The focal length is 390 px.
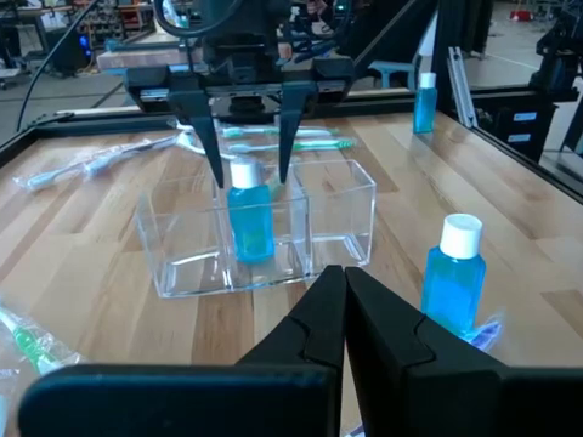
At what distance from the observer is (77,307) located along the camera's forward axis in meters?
0.353

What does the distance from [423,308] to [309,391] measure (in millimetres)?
285

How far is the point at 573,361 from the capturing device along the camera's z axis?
0.944 ft

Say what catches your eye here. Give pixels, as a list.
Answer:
- clear plastic box [315,225]

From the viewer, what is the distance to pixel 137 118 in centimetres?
78.0

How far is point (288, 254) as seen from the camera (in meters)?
0.388

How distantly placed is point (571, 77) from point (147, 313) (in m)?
0.953

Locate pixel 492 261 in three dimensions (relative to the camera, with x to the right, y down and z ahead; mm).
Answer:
(207, 44, 395)

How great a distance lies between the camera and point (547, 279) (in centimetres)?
36.9

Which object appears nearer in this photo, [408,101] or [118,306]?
[118,306]

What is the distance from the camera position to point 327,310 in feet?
0.253

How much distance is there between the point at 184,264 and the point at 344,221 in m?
0.170

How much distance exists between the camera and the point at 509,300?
0.348 metres

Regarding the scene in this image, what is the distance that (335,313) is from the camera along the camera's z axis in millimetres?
75

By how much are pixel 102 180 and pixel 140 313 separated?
325 mm

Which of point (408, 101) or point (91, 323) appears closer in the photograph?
point (91, 323)

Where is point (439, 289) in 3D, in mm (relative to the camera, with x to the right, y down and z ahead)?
(103, 50, 270)

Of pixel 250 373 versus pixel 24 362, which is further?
pixel 24 362
